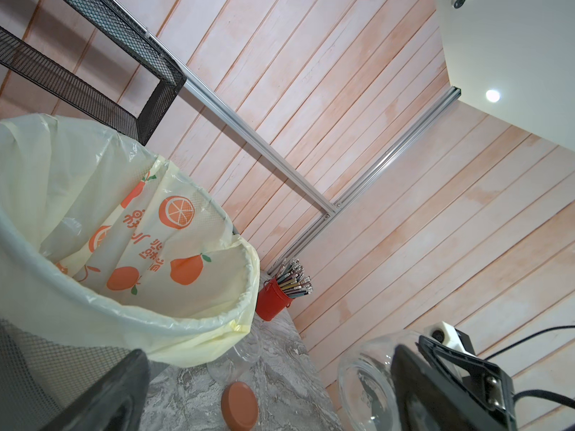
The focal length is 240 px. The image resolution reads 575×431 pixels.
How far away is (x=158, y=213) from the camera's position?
346 millimetres

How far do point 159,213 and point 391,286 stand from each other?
73.6 centimetres

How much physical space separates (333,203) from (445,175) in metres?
0.376

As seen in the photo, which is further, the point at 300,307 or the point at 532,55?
the point at 300,307

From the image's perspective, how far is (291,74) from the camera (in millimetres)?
605

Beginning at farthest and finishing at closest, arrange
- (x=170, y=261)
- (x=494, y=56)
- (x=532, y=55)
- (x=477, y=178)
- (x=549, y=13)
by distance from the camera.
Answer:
(x=477, y=178), (x=494, y=56), (x=532, y=55), (x=549, y=13), (x=170, y=261)

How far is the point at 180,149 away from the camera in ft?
1.873

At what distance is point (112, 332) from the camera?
0.486 feet

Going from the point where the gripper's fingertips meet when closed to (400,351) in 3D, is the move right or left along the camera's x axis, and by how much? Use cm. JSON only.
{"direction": "right", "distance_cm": 4.7}

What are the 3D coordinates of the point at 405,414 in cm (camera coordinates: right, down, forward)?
(4.1, 6.5, 8.6)

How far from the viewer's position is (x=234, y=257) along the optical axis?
1.071 ft

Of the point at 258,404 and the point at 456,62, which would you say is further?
the point at 456,62

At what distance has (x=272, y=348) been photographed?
26.53 inches

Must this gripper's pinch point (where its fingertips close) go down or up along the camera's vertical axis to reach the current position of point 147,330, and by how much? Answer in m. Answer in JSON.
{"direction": "down", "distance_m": 0.021}

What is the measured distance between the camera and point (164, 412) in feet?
1.205

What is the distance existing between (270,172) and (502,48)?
0.643 metres

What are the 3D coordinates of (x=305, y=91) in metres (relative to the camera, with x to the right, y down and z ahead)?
(0.044, -0.306, 0.650)

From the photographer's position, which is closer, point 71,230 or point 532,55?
point 71,230

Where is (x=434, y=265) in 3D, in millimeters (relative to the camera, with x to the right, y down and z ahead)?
(449, 145, 771)

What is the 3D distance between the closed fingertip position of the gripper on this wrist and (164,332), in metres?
0.108

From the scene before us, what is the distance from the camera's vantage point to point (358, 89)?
0.730 m

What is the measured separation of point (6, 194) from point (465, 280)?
3.056ft

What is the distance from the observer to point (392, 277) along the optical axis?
0.816 m

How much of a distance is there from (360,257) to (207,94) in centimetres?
69.1

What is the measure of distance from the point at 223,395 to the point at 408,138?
938 mm

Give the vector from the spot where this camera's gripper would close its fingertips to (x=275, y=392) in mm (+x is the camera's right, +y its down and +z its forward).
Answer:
(-23, 348, 480)

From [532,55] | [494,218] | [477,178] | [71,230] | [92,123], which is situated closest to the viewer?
[92,123]
